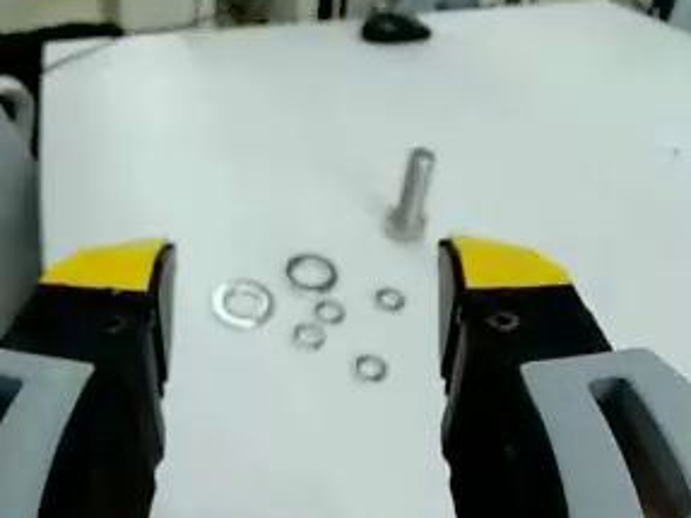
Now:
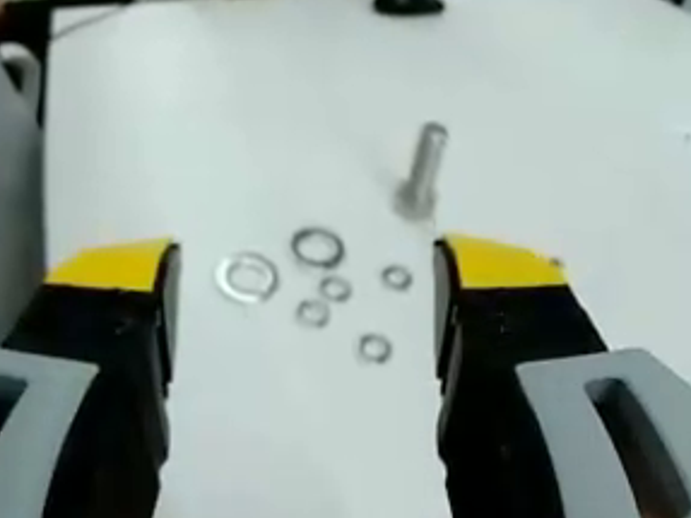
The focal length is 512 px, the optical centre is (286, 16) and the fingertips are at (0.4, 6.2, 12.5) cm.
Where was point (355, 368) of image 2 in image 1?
[351, 387]
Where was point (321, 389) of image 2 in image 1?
[318, 407]
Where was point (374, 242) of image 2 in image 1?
[366, 265]
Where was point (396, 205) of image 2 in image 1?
[387, 229]
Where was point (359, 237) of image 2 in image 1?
[352, 261]
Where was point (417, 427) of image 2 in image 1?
[416, 438]
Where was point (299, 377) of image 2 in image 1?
[296, 396]
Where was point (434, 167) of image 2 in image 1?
[423, 191]
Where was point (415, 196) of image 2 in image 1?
[405, 220]
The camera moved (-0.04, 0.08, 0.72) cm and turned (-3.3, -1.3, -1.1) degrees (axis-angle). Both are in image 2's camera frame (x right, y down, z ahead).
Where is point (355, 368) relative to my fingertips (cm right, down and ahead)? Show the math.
Same point in image 1: (351, 387)
Lens distortion: too large to triangulate
Estimated depth ≈ 21.0 cm
Right of the camera ≈ 3.5 cm
Down from the camera ≈ 17.6 cm
From the fingertips = (right, down, depth) − fingertips = (3.5, 17.6, 21.0) − (0.4, 6.2, 12.5) = (3.1, 11.4, 8.5) cm
Would the fingertips close on that exact spot? no
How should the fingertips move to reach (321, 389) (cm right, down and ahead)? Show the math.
Same point in image 1: (318, 407)
Lens distortion: too large to triangulate
Estimated depth ≈ 19.8 cm
Right of the camera ≈ 1.7 cm
Down from the camera ≈ 17.9 cm
From the fingertips = (right, down, depth) − fingertips = (1.7, 17.9, 19.8) − (0.4, 6.2, 12.5) = (1.3, 11.7, 7.3) cm
Would the fingertips close on that exact spot? no
